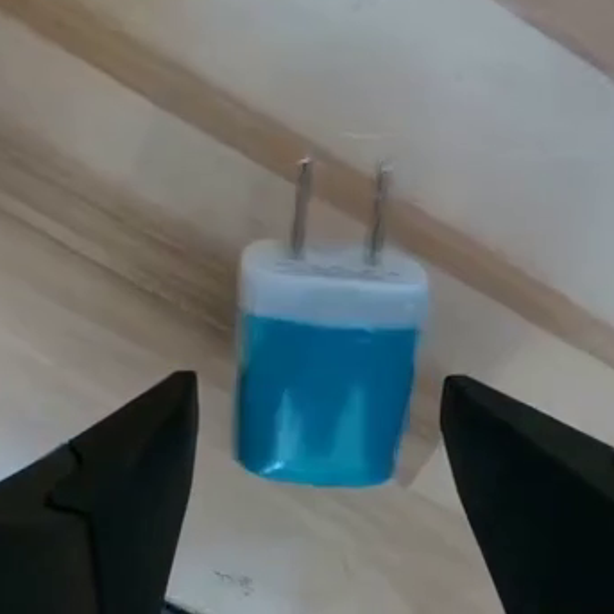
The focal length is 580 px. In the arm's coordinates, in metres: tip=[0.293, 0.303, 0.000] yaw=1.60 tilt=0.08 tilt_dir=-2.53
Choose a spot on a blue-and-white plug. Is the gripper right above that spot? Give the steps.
Blue-and-white plug: at (330, 367)
Spot straight below the gripper: (322, 398)
Offset right in the image ~ 0.000 m
Offset up in the image ~ 0.012 m
Image right, in the arm's axes = (cos(yaw), sin(yaw)) = (cos(1.60), sin(1.60)) = (-0.029, 1.000)
Image up, in the arm's axes = (-sin(yaw), cos(yaw)) = (-1.000, -0.029)
Move = offset right * image right + offset up * image up = 0.000 * (-0.029, 1.000) + 0.012 * (-1.000, -0.029) = (-0.012, 0.000) m
New position = tip + move = (0.293, 0.303) + (-0.012, 0.000) = (0.281, 0.303) m
Distance to move = sqrt((-0.012)**2 + 0.000**2) = 0.012 m
Lined up (within 0.02 m)? 0.012 < 0.02, so yes
